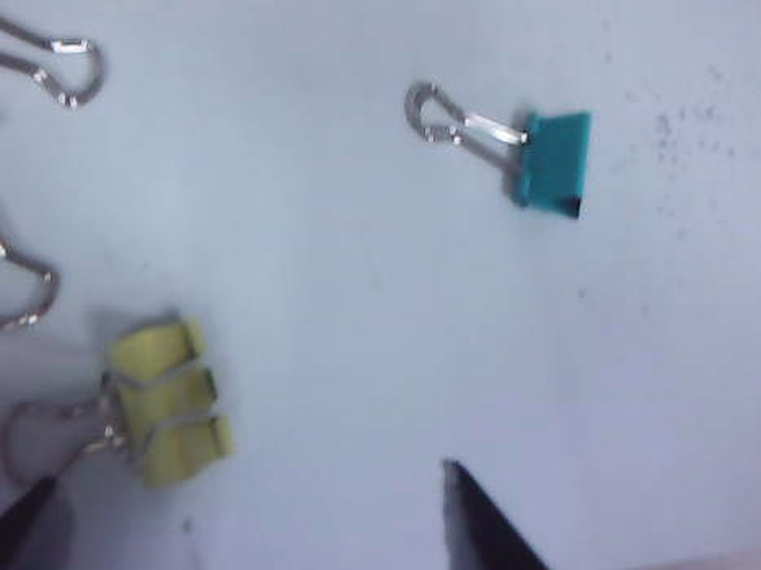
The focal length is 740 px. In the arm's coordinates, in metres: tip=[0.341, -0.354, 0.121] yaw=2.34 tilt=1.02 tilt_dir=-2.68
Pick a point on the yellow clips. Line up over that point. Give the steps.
Yellow clips: at (170, 401)
Going straight down, the gripper lands at: (167, 503)
Offset right in the picture ≈ -0.003 m
Offset up in the picture ≈ 0.016 m
Picture right, in the arm's axes = (cos(yaw), sin(yaw)) = (cos(2.34), sin(2.34)) = (-0.696, 0.718)
Picture up, in the arm's axes = (-sin(yaw), cos(yaw)) = (-0.718, -0.696)
Move = offset right × picture right + offset up × picture up = -0.003 × (-0.696, 0.718) + 0.016 × (-0.718, -0.696) = (-0.009, -0.013) m
New position = tip + move = (0.341, -0.354) + (-0.009, -0.013) = (0.332, -0.367) m
Length of the move = √((-0.009)² + (-0.013)²) = 0.016 m
Lined up already (within 0.02 m)? 0.016 < 0.02, so yes
